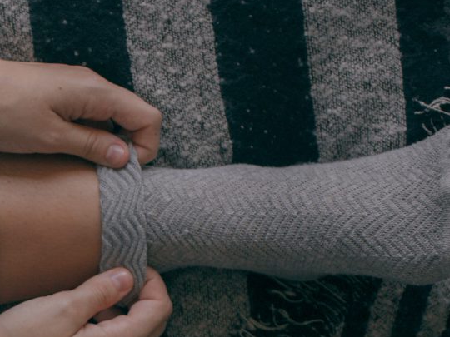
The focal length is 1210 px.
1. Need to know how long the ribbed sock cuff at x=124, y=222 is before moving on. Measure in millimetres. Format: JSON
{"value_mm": 106}
